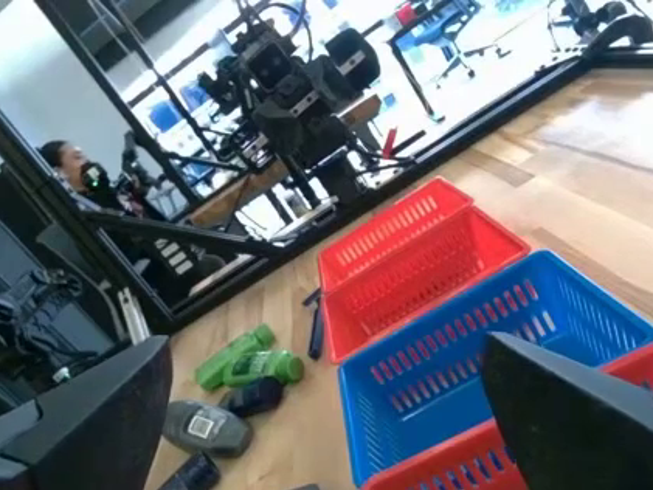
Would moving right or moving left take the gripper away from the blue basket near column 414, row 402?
Left.
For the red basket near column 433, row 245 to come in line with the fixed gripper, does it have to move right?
No.
